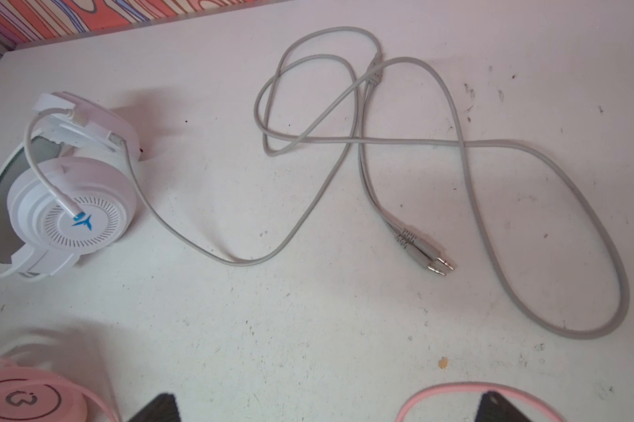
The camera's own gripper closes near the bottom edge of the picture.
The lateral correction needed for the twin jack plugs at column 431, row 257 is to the right.
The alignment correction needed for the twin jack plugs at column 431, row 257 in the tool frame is 8 centimetres to the right and 4 centimetres down.
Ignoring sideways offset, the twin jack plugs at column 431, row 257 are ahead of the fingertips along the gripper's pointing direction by 15 centimetres.
